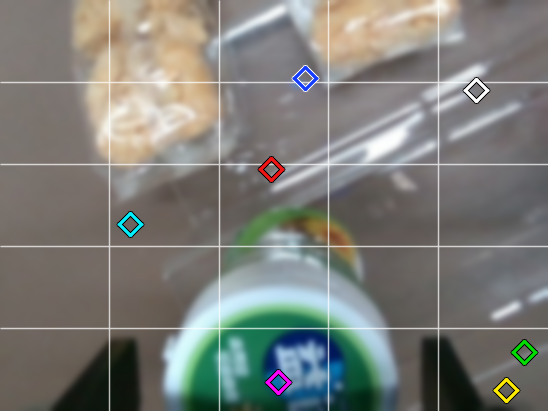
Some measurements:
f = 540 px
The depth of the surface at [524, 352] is 11.8 inches.
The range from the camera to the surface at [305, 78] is 10.9 inches.
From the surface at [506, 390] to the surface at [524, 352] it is 1.0 inches.
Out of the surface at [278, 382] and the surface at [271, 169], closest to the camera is the surface at [278, 382].
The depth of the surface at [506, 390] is 12.0 inches.
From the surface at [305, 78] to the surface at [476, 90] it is 3.5 inches.
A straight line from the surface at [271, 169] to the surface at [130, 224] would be 3.3 inches long.
